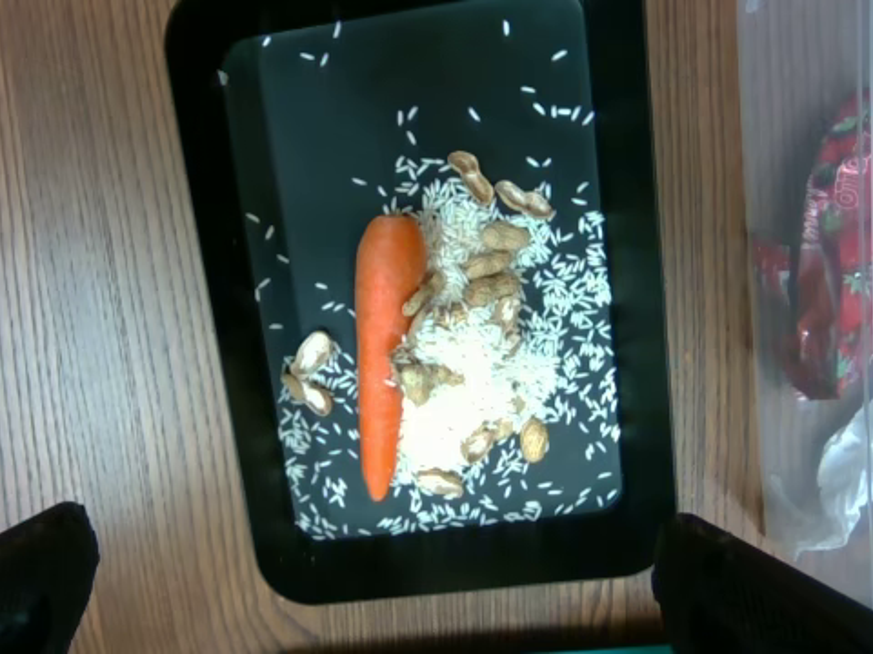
Projected onto the approach axis, the distance from the fingertips to the carrot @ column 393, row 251 comes to 7 inches.
Looking down the gripper's axis, the fingertips are behind the black tray @ column 566, row 547 by 6 inches.
The vertical component of the black tray @ column 566, row 547's offset from the gripper axis, in the wrist image, is 6 inches down.
